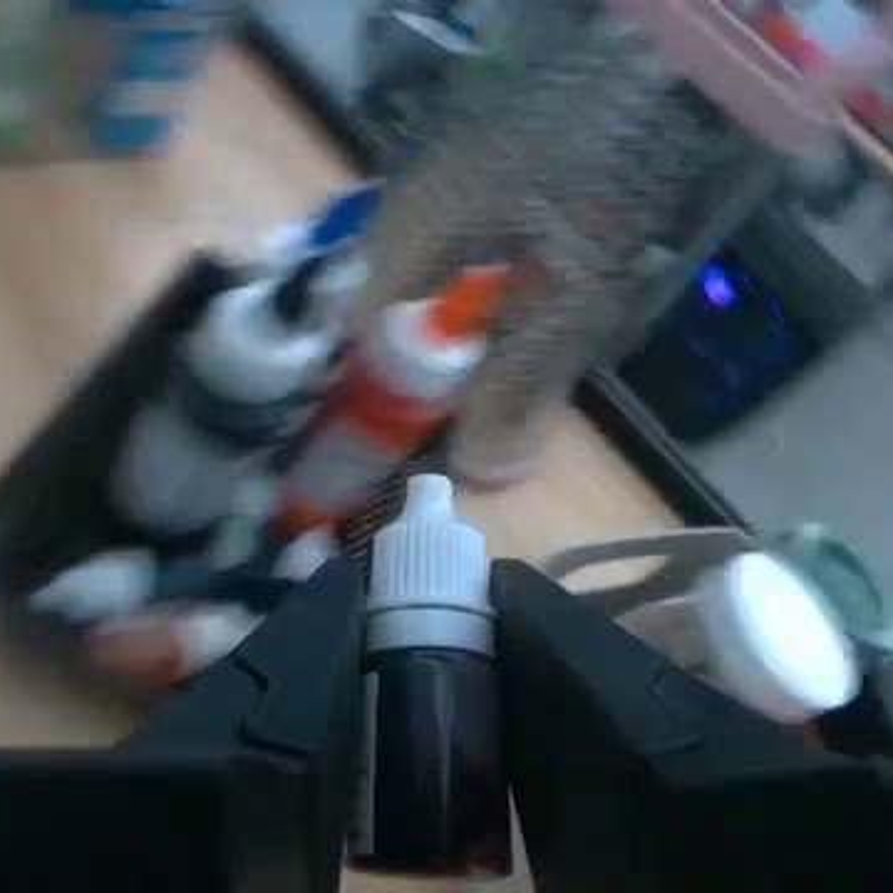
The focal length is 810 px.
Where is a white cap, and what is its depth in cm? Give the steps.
Location: (782, 661)
Edge pixels: (730, 562), (814, 716)
Apparent size = sqrt((814 - 730)^2 + (716 - 562)^2) = 175 px
Actual size ≈ 4.4 cm
Depth = focal length * actual size / apparent size = 810 * 4.4 / 175 = 20.4 cm
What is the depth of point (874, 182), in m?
2.84
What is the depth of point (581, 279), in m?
0.30
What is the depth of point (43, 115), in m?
0.33
